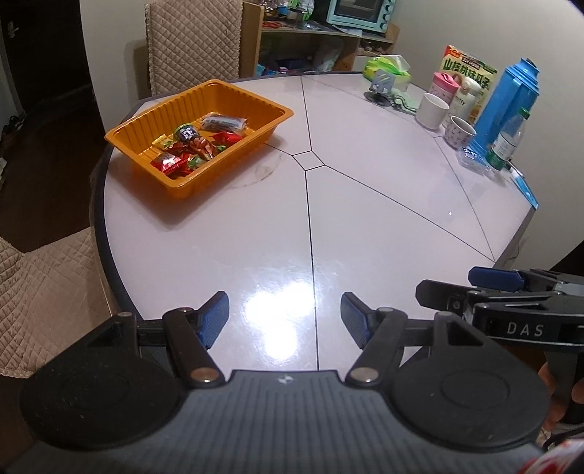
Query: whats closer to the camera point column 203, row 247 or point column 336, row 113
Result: Point column 203, row 247
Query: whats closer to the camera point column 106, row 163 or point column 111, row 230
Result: Point column 111, row 230
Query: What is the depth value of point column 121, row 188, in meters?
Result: 0.394 metres
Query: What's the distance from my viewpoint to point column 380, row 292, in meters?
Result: 0.356 metres
